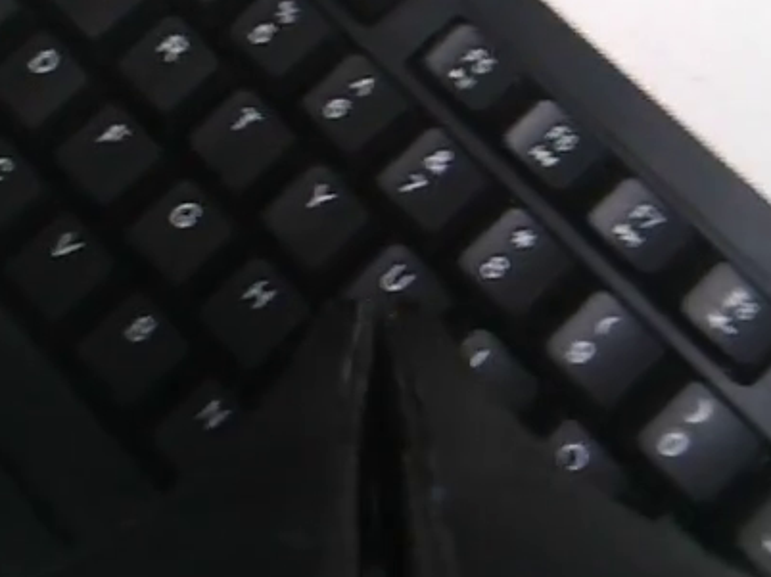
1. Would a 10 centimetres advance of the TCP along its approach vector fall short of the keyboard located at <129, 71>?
No
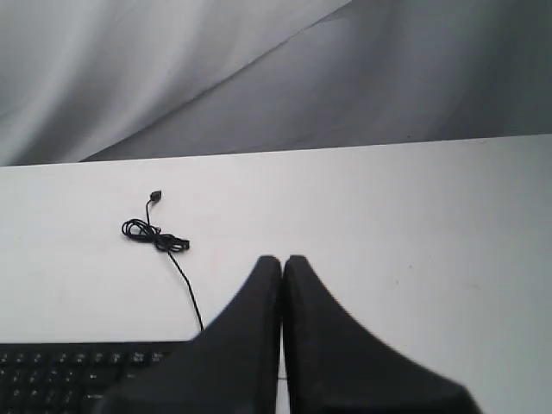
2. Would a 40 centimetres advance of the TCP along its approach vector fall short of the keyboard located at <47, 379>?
No
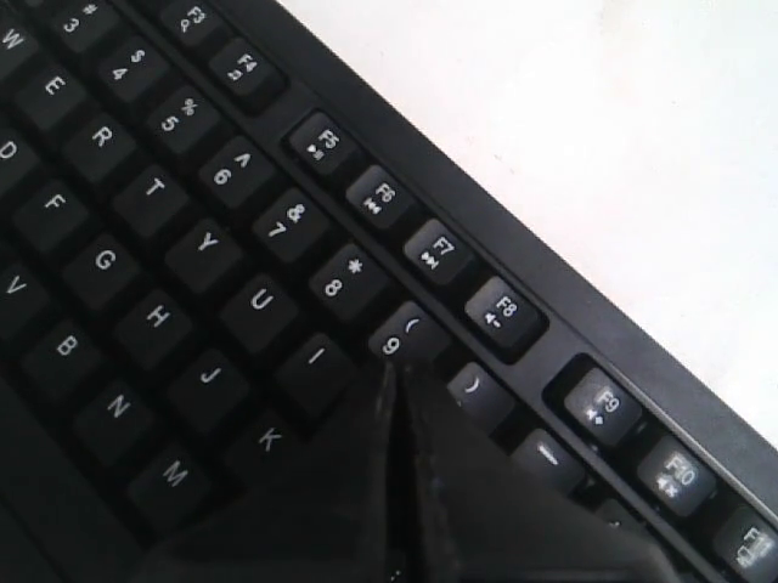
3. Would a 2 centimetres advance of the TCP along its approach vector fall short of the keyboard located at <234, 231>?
Yes
